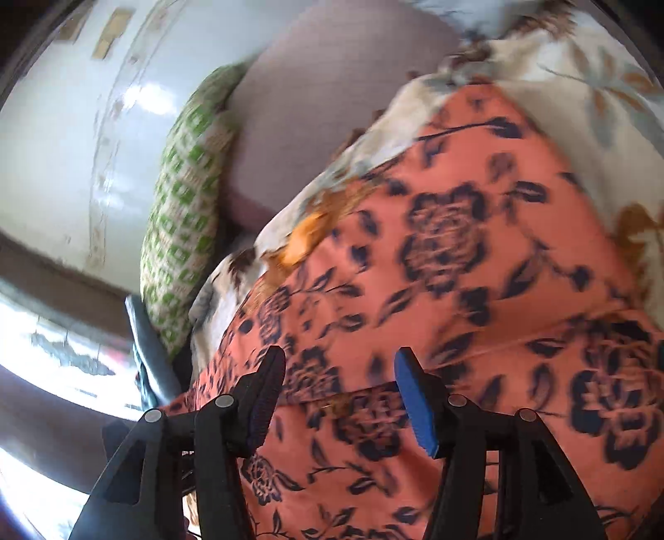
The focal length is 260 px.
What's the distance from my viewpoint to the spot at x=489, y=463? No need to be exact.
Maybe 4 in.
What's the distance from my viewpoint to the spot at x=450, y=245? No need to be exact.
Maybe 6 in.
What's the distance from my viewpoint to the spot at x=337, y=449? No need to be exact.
Maybe 7 in.
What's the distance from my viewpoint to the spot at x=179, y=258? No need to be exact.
Maybe 17 in.
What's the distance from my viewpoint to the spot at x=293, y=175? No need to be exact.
Maybe 16 in.
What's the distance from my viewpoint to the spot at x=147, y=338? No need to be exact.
Maybe 19 in.
